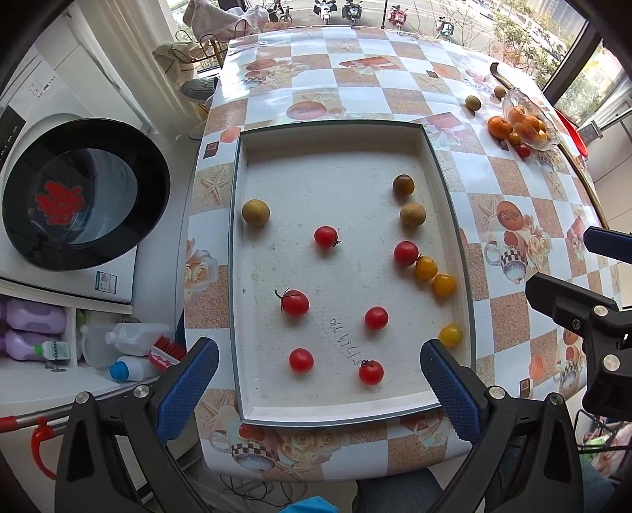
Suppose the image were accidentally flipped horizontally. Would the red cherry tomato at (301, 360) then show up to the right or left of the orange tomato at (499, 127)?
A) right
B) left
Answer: A
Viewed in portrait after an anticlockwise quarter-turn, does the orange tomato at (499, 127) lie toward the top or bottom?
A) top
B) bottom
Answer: A
